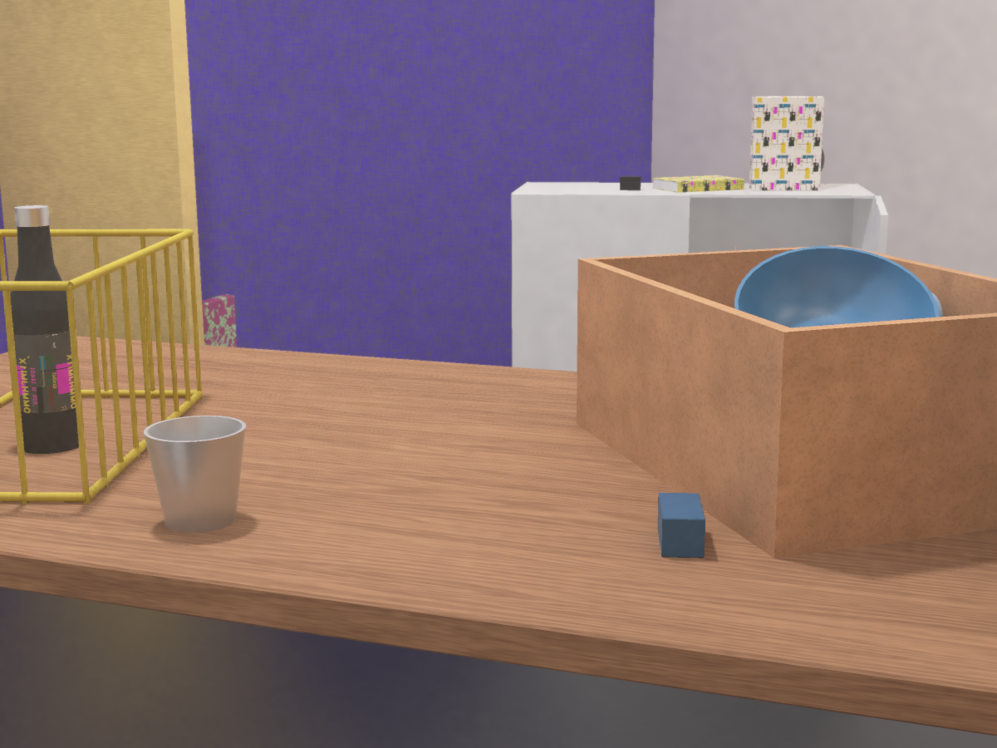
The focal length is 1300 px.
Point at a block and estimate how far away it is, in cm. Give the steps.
Location: (680, 525)
Edge pixels: (657, 525), (704, 525)
Span in the image = 704 - 657 = 47 px
Physical span ~ 3.5 cm
Distance from the camera = focal length * physical span / span in the image = 1300 * 3.5 / 47 = 96.8 cm
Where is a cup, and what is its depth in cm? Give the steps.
Location: (197, 469)
Edge pixels: (154, 474), (240, 474)
Span in the image = 240 - 154 = 86 px
Physical span ~ 6.6 cm
Distance from the camera = focal length * physical span / span in the image = 1300 * 6.6 / 86 = 99.8 cm
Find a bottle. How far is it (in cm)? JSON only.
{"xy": [42, 342], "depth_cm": 121.5}
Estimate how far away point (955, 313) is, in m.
1.191
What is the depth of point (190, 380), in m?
1.534
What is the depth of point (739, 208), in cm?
322.0
